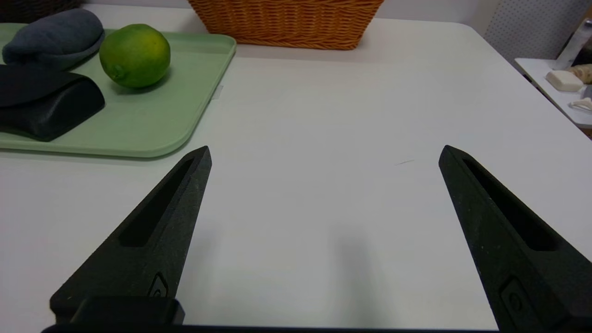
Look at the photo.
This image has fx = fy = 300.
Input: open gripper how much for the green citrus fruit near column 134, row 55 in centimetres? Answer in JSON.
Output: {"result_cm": 7.1}
